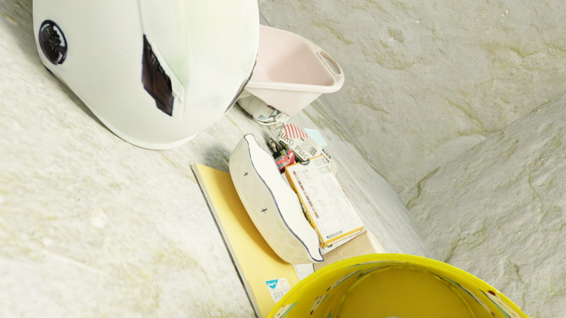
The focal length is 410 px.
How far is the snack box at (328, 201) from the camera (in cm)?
68.3
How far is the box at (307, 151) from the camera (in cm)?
86.8
